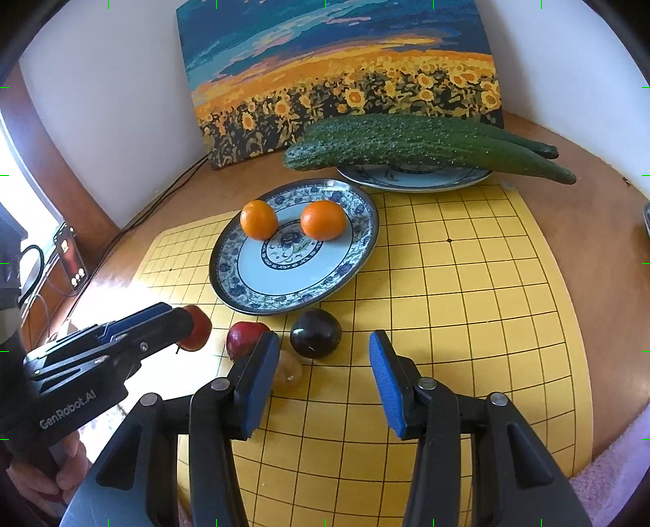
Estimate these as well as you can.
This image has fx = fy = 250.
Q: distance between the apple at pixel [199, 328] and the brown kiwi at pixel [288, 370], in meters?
They're about 0.066 m apart.
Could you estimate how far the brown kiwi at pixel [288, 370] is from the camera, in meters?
Around 0.128 m.
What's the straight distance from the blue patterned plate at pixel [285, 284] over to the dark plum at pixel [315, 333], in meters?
My estimate is 0.061 m.
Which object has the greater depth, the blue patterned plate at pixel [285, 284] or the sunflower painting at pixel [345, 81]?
The farther one is the sunflower painting.
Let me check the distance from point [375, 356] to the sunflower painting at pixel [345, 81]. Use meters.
Roughly 0.351 m.
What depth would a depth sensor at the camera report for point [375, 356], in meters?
Close to 0.106 m.
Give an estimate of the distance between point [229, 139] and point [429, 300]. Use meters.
That's roughly 0.398 m.
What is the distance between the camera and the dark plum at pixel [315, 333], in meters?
I'd say 0.133 m.
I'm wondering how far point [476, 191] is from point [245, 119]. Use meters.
Just about 0.351 m.
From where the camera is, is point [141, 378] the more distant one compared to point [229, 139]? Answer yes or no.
no
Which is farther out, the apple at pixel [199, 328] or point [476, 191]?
Point [476, 191] is further.
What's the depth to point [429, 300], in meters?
Depth: 0.149 m.
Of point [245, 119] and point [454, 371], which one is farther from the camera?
Looks like point [245, 119].
